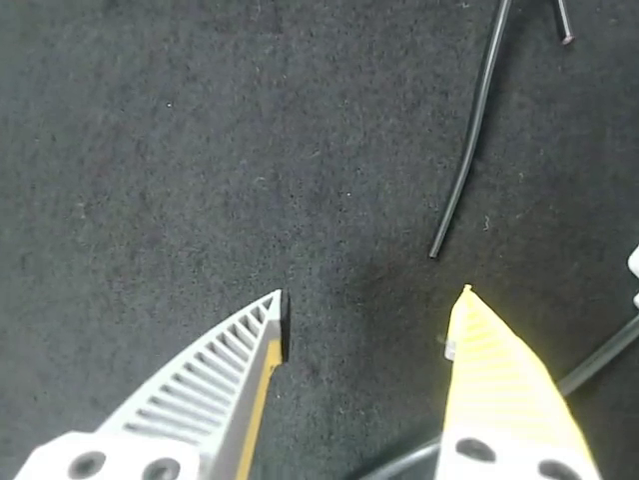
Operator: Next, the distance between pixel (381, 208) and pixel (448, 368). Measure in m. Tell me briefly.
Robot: Close to 0.06 m.
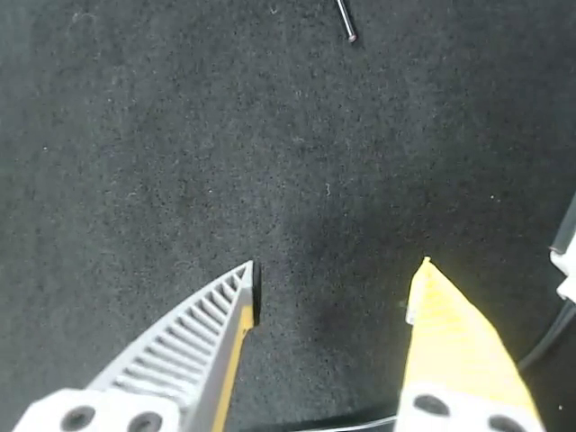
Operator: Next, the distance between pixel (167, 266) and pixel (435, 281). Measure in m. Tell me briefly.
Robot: Close to 0.10 m.
